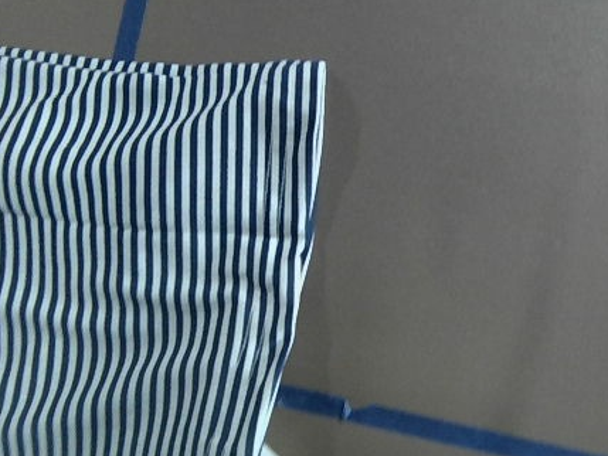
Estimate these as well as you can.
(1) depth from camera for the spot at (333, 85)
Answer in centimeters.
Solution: 29.0cm
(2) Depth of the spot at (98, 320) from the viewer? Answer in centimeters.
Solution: 28.7cm
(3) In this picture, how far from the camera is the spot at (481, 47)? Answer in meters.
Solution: 0.284m
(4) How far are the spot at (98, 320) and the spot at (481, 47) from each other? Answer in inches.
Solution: 8.0in
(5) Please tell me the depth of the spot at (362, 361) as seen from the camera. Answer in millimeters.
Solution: 276mm
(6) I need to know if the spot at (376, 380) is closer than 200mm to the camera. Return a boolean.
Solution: false
